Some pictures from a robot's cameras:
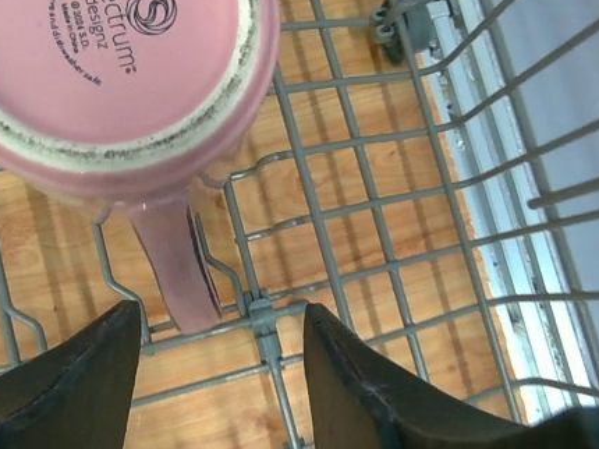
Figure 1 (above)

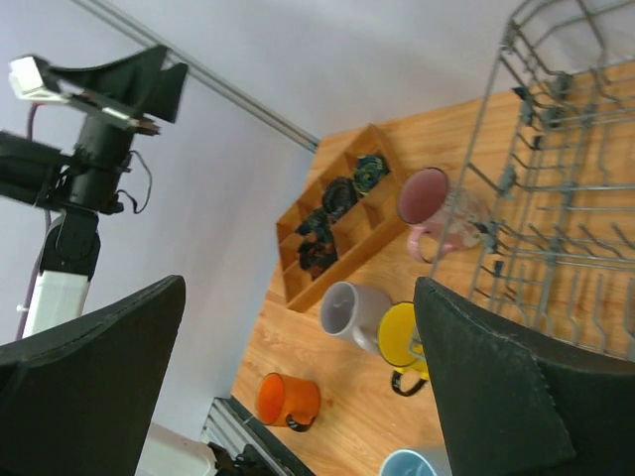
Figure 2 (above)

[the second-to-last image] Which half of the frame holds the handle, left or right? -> left
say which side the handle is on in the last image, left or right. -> right
